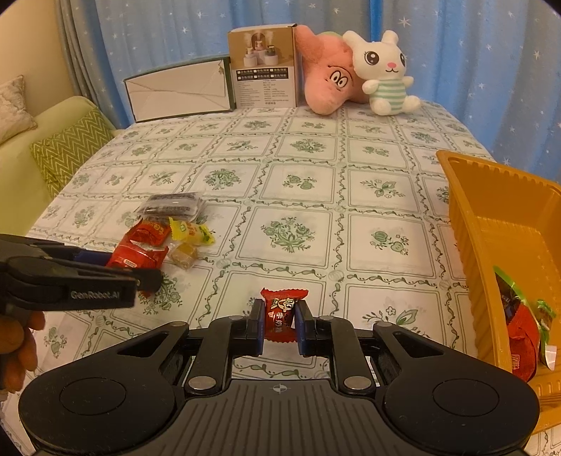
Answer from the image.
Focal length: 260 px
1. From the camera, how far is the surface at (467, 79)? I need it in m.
About 0.525 m.
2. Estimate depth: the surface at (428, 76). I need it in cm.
About 54.4 cm.
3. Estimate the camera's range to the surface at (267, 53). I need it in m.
About 0.450 m.
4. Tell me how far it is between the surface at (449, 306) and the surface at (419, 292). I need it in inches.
About 1.2 in.
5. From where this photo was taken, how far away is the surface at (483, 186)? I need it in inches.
About 9.3 in.
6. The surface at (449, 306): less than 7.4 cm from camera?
No.
